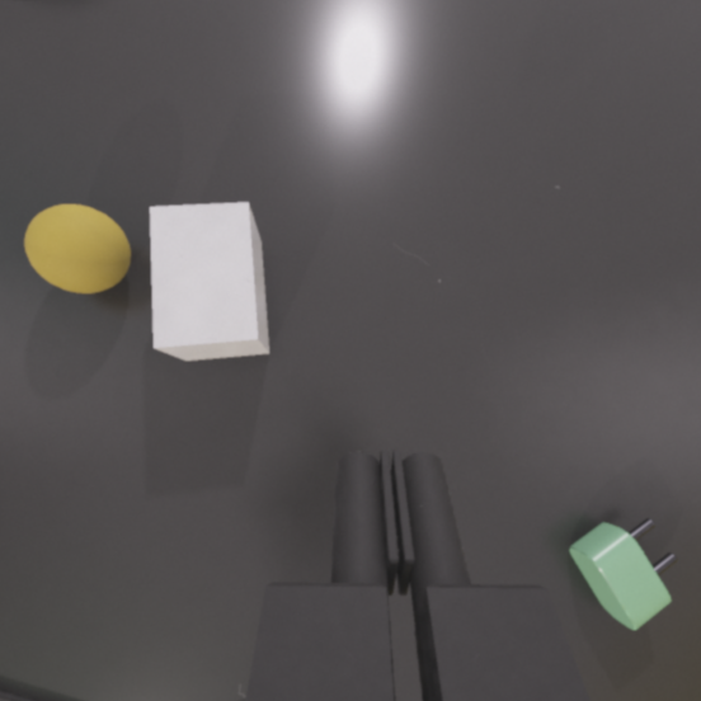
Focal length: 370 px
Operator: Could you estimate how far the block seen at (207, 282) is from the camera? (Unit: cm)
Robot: 15.8 centimetres
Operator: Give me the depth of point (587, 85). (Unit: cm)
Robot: 24.1 centimetres
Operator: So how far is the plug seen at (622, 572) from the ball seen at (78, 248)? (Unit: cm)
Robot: 28.2 centimetres
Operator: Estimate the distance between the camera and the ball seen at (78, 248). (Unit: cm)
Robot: 15.8 centimetres
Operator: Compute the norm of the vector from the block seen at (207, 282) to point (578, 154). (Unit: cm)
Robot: 23.4 centimetres
